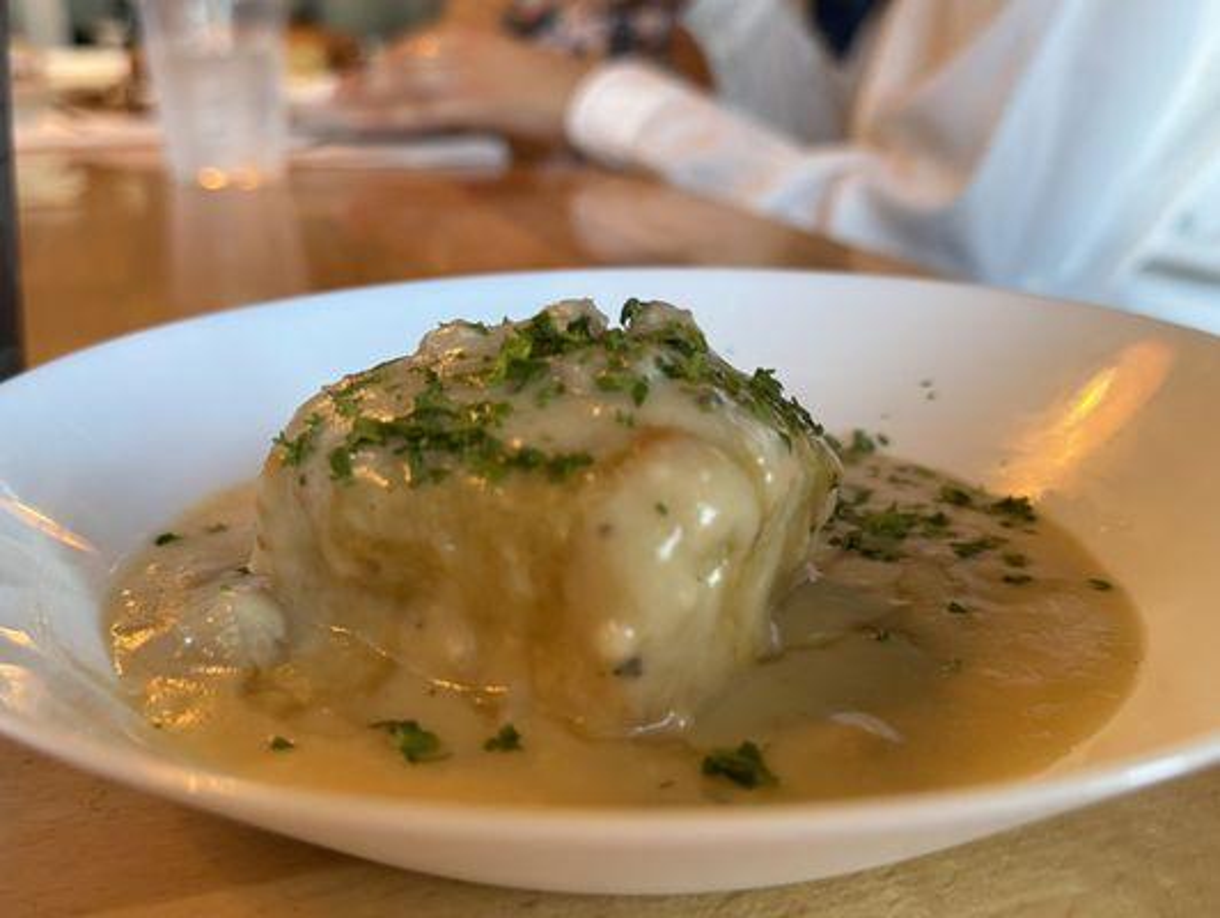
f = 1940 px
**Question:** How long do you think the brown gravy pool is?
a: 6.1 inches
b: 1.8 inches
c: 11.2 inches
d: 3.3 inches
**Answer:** a

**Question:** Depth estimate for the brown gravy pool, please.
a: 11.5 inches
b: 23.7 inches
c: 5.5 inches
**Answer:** a

